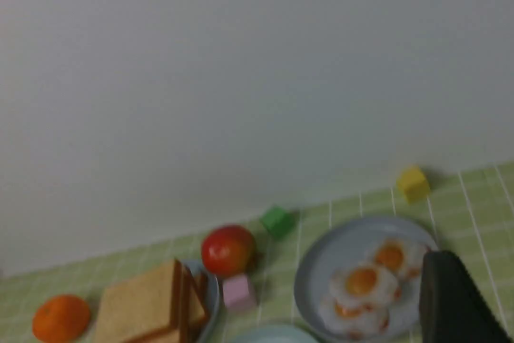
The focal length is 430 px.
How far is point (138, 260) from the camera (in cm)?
63.5
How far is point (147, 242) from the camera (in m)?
0.662
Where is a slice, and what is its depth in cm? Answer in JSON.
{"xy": [138, 315], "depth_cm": 48.5}
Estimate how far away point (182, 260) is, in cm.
58.4
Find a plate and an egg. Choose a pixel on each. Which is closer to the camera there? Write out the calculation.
Plate: at (341, 248), depth ≈ 50.4 cm
Egg: at (364, 285), depth ≈ 45.2 cm
Depths: 45.2 < 50.4
Closer: egg
